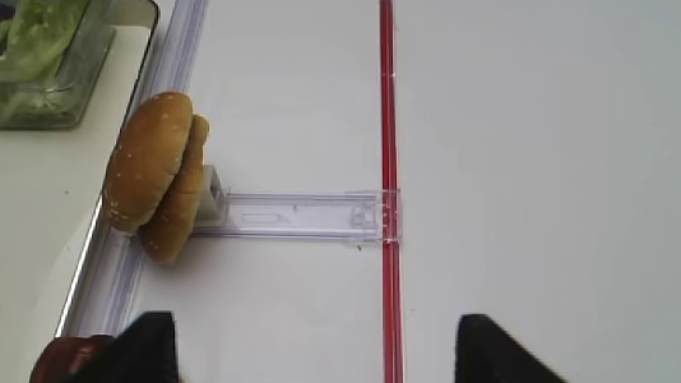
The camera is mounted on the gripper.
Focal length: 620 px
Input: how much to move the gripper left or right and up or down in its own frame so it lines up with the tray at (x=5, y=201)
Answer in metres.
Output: Move 0.205m to the left and 0.086m down.
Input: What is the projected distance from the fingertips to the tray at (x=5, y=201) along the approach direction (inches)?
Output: Estimated 11.3in.
